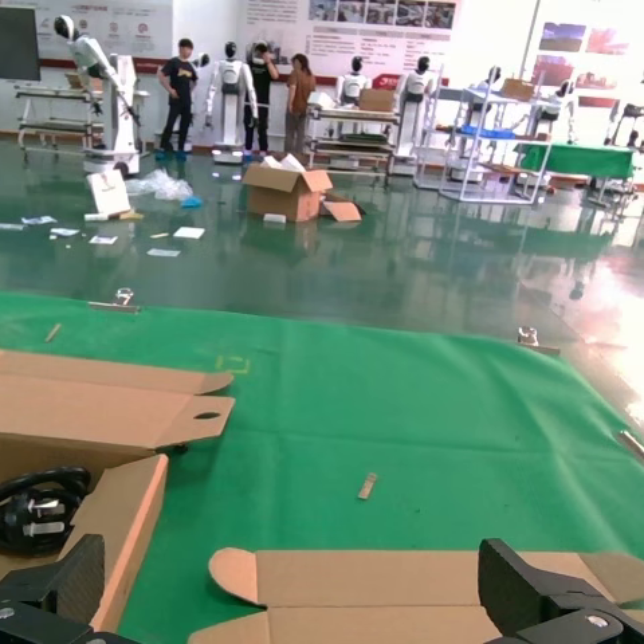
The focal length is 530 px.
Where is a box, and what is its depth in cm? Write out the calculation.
Position in the image: (279, 191)
Opposite edges: (249, 191), (320, 196)
Apparent size = sqrt((320 - 249)^2 + (196 - 191)^2) = 71 px
Physical size: about 56.5 cm
Distance from the camera = focal length * physical size / apparent size = 530 * 56.5 / 71 = 421.8 cm
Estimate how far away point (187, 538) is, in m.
0.384
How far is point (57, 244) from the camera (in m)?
3.284
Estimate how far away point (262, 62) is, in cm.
541.7
